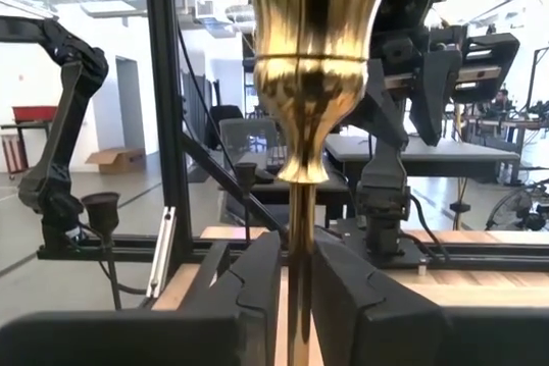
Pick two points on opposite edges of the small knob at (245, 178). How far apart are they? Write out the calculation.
Physical size ≈ 3.9 cm
Edges: (245, 162), (245, 193)
Size in pixels = 193 - 162 = 31 px
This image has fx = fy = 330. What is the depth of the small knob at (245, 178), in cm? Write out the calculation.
Depth = focal length * physical size / size in pixels = 330 * 3.9 / 31 = 41.5 cm
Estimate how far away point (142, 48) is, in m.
5.19
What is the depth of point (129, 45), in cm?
513.0
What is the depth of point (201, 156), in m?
0.55
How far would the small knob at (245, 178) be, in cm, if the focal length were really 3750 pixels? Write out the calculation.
Depth = focal length * physical size / size in pixels = 3750 * 3.9 / 31 = 471.8 cm
